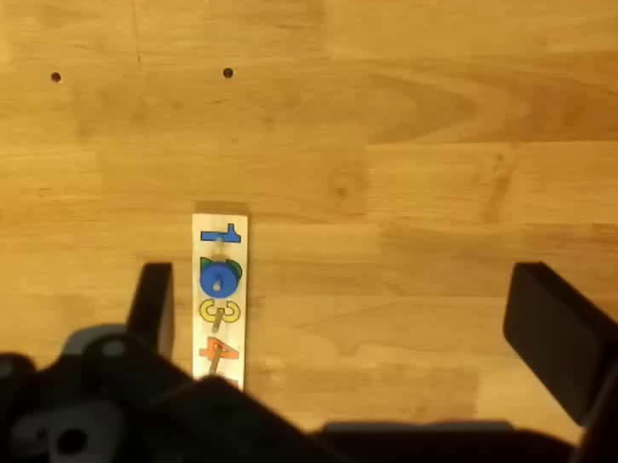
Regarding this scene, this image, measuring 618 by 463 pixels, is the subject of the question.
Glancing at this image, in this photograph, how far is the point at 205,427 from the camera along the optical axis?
3.38 inches

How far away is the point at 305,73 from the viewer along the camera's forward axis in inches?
21.70

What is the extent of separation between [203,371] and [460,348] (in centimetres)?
26.3

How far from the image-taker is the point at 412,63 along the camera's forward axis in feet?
1.797

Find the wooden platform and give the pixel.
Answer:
[240, 370]

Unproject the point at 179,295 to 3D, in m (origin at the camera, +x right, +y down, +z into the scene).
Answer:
(-0.134, 0.066, 0.637)

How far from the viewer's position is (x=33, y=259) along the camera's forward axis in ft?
2.049

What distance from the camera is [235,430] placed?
86 millimetres

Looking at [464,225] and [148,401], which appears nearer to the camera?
[148,401]

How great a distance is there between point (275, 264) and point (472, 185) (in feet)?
0.645

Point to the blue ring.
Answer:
(207, 279)

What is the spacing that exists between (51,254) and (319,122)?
1.001ft

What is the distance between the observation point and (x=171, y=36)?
540 mm

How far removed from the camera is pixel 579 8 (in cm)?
53.0

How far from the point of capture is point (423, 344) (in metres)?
0.650

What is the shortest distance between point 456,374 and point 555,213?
0.189 m

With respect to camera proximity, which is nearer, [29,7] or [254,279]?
[29,7]

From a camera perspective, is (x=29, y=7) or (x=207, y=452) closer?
(x=207, y=452)

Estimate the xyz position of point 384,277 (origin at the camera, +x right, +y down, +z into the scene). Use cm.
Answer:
(7.1, 4.4, 62.4)
